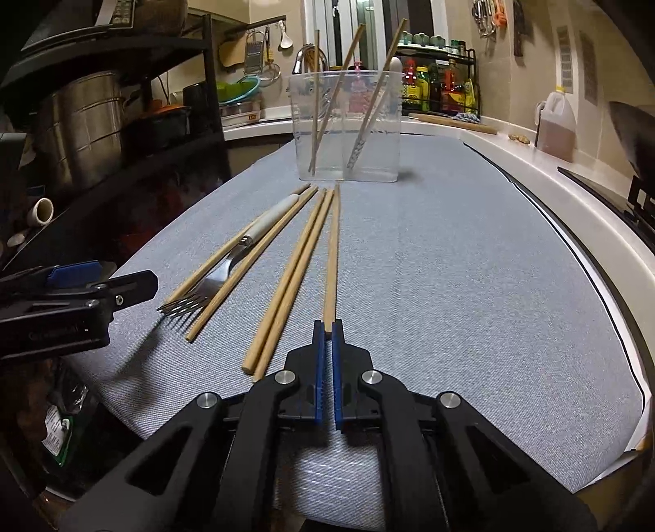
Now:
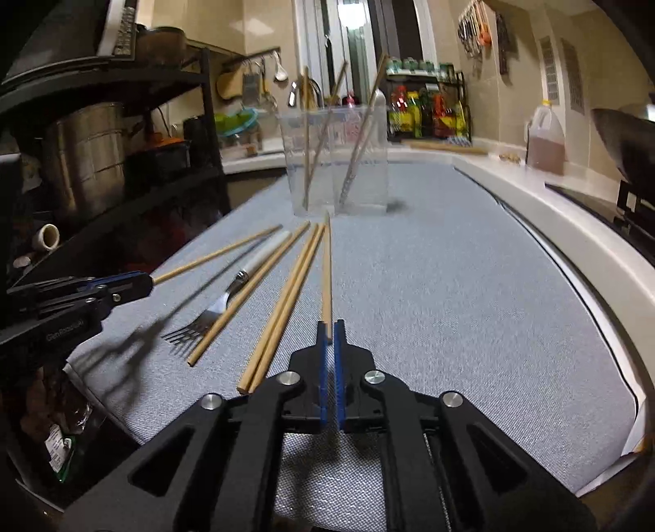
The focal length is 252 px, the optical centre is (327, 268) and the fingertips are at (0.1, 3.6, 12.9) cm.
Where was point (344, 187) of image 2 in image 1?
[353, 154]
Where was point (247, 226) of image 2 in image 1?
[251, 191]
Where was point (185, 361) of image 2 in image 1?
[183, 336]
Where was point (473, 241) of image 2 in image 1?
[487, 216]
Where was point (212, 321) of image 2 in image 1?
[212, 290]
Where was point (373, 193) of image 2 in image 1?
[383, 161]
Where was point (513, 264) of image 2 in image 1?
[527, 244]
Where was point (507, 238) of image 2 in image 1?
[520, 217]
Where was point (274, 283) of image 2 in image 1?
[281, 249]
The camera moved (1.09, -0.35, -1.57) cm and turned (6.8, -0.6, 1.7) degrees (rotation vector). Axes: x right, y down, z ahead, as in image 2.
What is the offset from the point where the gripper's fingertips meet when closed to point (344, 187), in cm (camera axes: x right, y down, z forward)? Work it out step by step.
In image 1: (353, 154)
Lens distortion: small
Without the rotation = (353, 154) rotated by (-6.8, 0.6, -1.7) degrees = (352, 188)
Shift in x = 352 - 344 = 8 px, too small to triangulate
Depth ≈ 34.4 cm
Right of the camera ≈ 2.4 cm
Down from the camera ≈ -11.5 cm
From the fingertips = (right, down, depth) - fingertips = (2.4, -11.5, 34.4) - (0.1, 3.6, 12.9) = (2.3, -15.1, 21.5) cm
Between the fingers? no
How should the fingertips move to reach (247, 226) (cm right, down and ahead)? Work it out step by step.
In image 1: (251, 191)
Lens distortion: small
Without the rotation = (251, 191) rotated by (-6.8, 0.6, -1.7) degrees = (254, 225)
Shift in x = 254 - 247 = 7 px, too small to triangulate
Depth ≈ 35.0 cm
Right of the camera ≈ -11.6 cm
Down from the camera ≈ -6.1 cm
From the fingertips = (right, down, depth) - fingertips = (-11.6, -6.1, 35.0) - (0.1, 3.6, 12.9) = (-11.7, -9.7, 22.1) cm
Between the fingers? no
